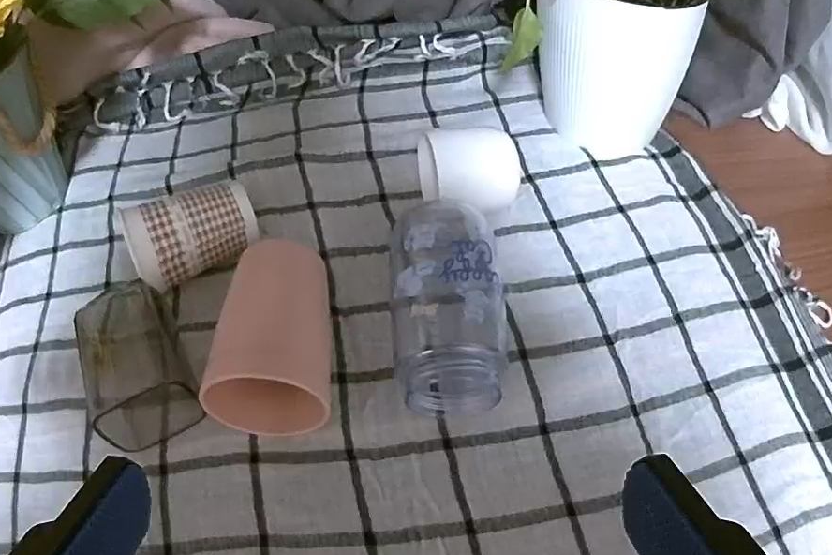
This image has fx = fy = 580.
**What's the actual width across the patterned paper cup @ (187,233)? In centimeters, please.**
Close to 6.0 centimeters.

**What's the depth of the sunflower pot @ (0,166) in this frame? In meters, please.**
It's about 0.411 meters away.

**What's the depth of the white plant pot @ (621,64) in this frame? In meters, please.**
Roughly 0.382 meters.

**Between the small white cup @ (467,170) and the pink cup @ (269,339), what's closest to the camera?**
The pink cup is closer.

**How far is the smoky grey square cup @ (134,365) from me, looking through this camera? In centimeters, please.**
It's 31.8 centimeters away.

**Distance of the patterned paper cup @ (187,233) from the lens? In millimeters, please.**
About 381 millimeters.

